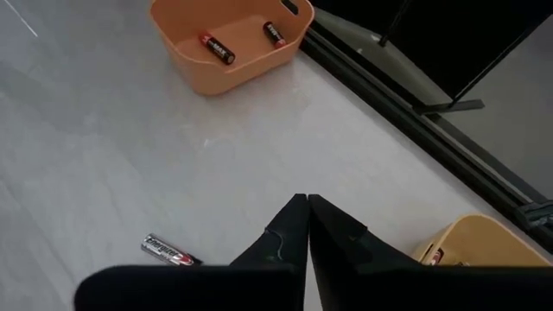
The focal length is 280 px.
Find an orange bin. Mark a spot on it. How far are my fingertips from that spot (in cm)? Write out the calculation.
Where the fingertips would meet: pixel (306, 204), depth ≈ 10.9 cm
Orange bin: pixel (229, 43), depth ≈ 33.2 cm
Ahead = object depth − fingertip depth = 33.2 − 10.9 = 22.3 cm
Right of the fingertips ≈ -7.0 cm
Down from the fingertips ≈ -15.3 cm
Total distance = √(ahead² + right² + down²) = √(22.3² + (-7.0)² + (-15.3)²) = 27.9 cm
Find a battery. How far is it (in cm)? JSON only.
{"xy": [170, 251], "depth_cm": 21.7}
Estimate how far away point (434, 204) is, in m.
0.28
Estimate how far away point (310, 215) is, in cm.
8.6
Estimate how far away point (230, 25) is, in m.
0.34
